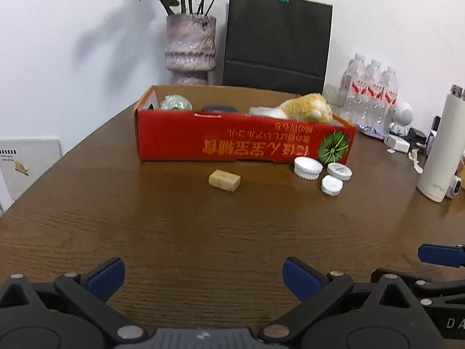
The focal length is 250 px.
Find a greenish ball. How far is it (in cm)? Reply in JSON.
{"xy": [175, 103], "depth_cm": 43.6}
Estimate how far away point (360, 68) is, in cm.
55.0
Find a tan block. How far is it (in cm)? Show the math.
Position in the image: (223, 181)
Opposite edges: (209, 176), (239, 185)
Span in the image = √((239 − 209)² + (185 − 176)²) = 31 px
Real span ≈ 3.6 cm
Depth = focal length × real span / span in the image = 250 × 3.6 / 31 = 29.0 cm
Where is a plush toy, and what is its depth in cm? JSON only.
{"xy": [308, 107], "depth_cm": 30.8}
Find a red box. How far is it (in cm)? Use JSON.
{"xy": [241, 141], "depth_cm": 31.9}
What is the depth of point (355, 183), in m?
0.334
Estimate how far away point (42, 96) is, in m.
0.699
